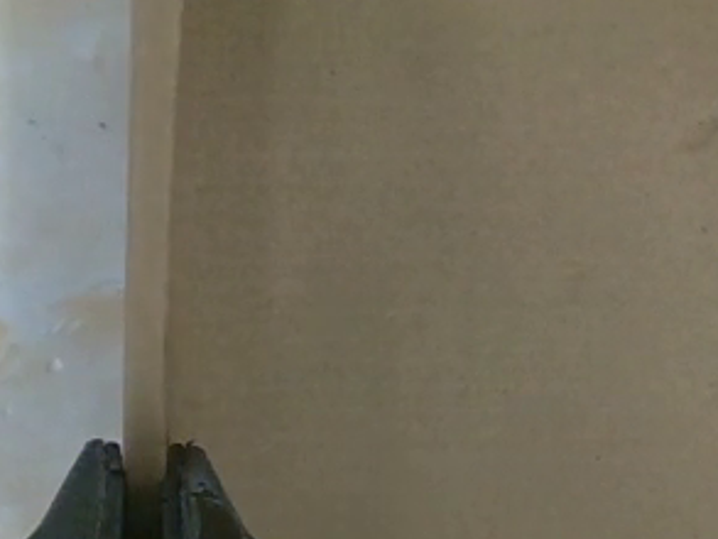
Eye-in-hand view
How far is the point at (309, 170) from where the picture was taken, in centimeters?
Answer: I'd say 15 cm.
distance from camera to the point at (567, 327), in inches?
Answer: Approximately 7 in.
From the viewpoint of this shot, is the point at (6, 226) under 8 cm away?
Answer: no
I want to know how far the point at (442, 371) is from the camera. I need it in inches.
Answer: The camera is 6 in from the point at (442, 371).
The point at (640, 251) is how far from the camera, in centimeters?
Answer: Around 17 cm.
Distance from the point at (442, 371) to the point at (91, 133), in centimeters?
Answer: roughly 7 cm
